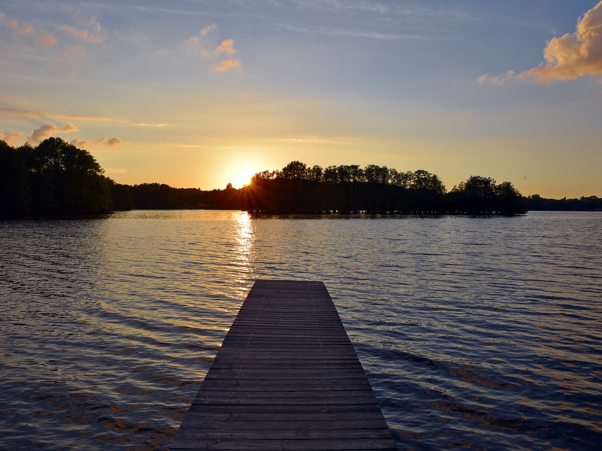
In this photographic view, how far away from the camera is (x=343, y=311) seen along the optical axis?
1679cm

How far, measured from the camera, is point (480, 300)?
19.1 m

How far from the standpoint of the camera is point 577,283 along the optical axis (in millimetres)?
23958

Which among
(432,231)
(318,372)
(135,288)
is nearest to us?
(318,372)

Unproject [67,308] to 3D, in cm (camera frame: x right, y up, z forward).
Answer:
(-1018, -362, 1688)

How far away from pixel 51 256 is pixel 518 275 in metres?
37.4

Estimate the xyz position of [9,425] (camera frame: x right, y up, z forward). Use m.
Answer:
(-5.82, -3.99, 7.73)

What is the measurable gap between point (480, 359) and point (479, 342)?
1.66 m

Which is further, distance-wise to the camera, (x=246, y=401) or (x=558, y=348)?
(x=558, y=348)

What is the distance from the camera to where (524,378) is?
402 inches

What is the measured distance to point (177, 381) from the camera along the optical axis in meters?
9.74

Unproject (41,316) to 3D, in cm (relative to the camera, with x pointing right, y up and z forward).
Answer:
(-1038, -366, 1550)

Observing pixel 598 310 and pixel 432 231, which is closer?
pixel 598 310

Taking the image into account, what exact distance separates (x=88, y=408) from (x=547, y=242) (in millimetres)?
59854

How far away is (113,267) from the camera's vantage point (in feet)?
92.5

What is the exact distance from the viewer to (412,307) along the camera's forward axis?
58.1ft

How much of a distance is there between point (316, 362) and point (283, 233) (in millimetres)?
59027

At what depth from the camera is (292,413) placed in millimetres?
6773

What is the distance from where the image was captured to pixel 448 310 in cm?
1724

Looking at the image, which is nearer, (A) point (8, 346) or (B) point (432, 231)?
(A) point (8, 346)

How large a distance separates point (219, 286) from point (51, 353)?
35.7ft

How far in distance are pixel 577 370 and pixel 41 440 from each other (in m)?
13.2

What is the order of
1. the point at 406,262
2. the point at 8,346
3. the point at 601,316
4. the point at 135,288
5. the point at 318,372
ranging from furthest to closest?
1. the point at 406,262
2. the point at 135,288
3. the point at 601,316
4. the point at 8,346
5. the point at 318,372
